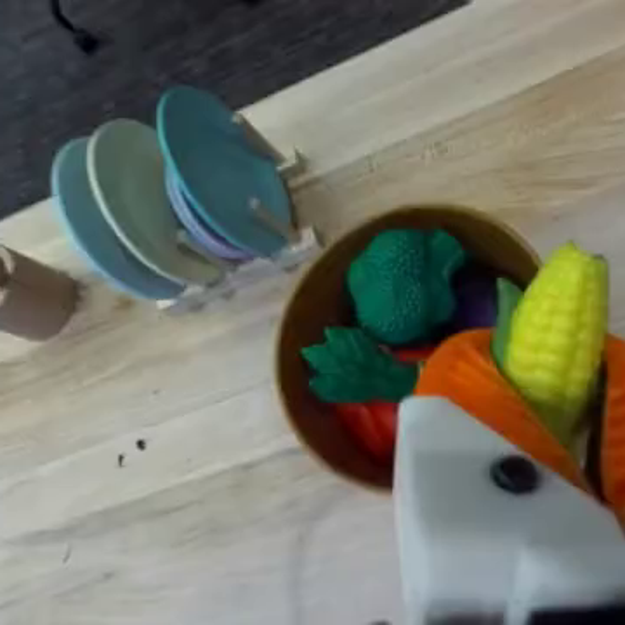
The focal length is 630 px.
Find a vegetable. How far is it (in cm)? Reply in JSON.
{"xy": [410, 261], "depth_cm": 29.2}
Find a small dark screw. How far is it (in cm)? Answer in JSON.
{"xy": [514, 474], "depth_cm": 11.3}
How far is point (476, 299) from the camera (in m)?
0.326
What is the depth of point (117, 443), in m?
0.445
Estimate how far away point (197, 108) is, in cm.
38.7
